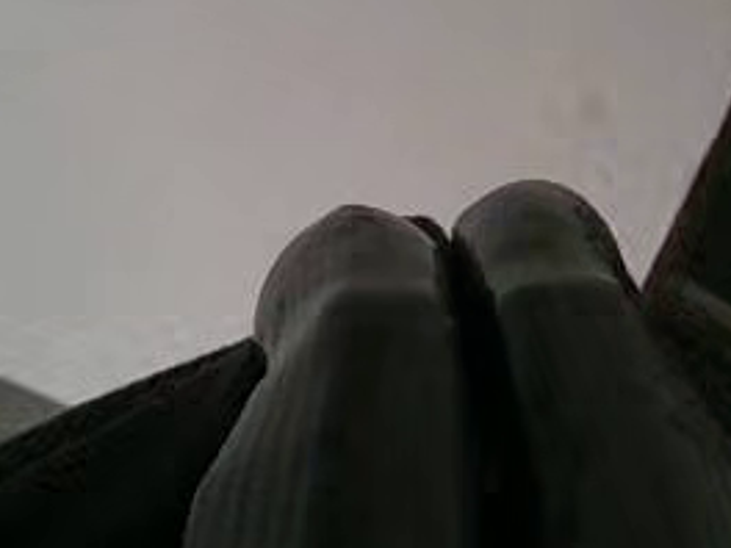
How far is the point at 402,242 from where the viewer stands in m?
0.087

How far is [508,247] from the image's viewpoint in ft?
0.275

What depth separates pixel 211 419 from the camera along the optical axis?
0.085 metres

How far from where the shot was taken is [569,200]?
3.68 inches

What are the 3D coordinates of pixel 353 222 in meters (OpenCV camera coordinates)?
(-0.001, -0.004, 0.094)

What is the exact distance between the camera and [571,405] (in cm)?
6.7

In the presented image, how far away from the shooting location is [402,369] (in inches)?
2.73

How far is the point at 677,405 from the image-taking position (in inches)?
2.64

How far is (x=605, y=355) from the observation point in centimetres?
6.9

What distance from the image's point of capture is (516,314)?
0.248 feet

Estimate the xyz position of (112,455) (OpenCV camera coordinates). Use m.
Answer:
(-0.019, 0.013, 0.084)

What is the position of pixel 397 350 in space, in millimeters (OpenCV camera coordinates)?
(2, 5, 70)
